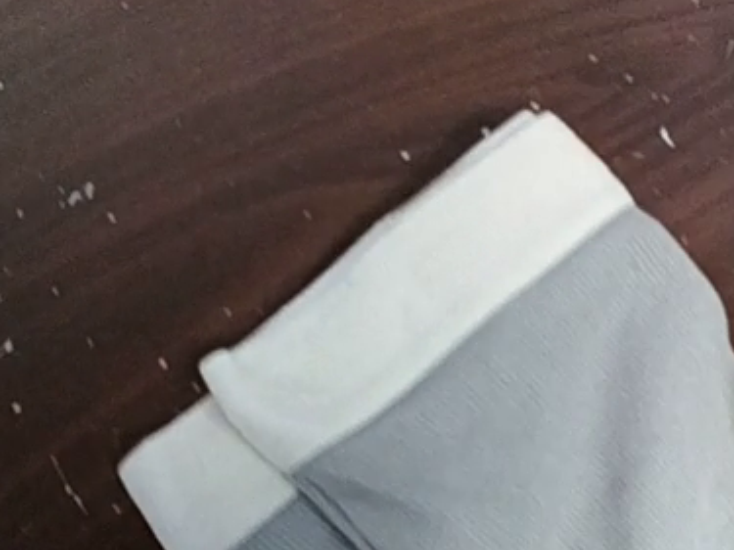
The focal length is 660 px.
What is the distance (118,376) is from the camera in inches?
6.83

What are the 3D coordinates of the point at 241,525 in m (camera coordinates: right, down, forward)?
(-0.033, 0.061, 0.155)

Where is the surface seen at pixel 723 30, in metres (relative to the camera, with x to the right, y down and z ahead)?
(0.144, -0.108, 0.236)

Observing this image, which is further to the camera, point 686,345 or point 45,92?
point 45,92

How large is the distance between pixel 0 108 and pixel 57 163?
0.116ft

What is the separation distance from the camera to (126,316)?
17.9 centimetres

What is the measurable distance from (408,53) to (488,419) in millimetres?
125

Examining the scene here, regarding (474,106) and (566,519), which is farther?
(474,106)

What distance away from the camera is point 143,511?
0.517 feet

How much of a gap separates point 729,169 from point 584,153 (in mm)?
78

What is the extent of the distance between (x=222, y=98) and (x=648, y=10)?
0.167 m

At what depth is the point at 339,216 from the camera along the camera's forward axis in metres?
0.193

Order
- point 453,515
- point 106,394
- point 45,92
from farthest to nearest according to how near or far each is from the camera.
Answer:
point 45,92, point 106,394, point 453,515

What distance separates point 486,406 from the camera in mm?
161

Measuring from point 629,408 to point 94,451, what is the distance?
0.483ft

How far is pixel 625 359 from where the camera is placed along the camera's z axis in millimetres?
170

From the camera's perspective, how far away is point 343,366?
164 millimetres

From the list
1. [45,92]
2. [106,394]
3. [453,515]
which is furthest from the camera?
[45,92]

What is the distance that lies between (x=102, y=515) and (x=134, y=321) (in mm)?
54

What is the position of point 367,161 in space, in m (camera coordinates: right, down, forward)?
(0.000, -0.035, 0.200)

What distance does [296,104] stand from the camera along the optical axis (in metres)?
0.205

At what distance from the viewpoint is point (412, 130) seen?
0.673 ft
